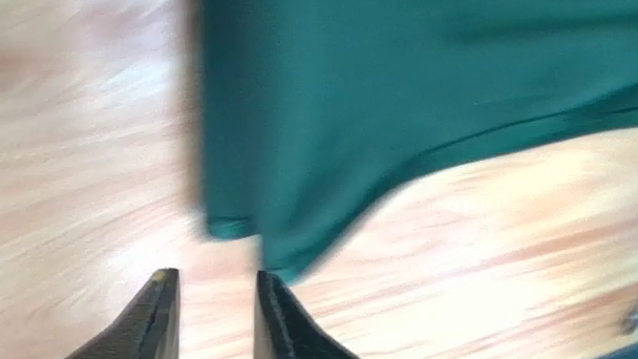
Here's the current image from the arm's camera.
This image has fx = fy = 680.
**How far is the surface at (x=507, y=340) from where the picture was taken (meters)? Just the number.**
0.394

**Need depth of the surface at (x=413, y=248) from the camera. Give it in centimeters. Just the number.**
29.9

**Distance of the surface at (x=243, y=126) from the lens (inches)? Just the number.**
8.5

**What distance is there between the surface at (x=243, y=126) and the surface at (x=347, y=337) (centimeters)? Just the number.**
13.7

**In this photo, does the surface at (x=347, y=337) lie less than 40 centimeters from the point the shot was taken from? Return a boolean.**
True

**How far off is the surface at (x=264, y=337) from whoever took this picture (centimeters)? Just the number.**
10.5

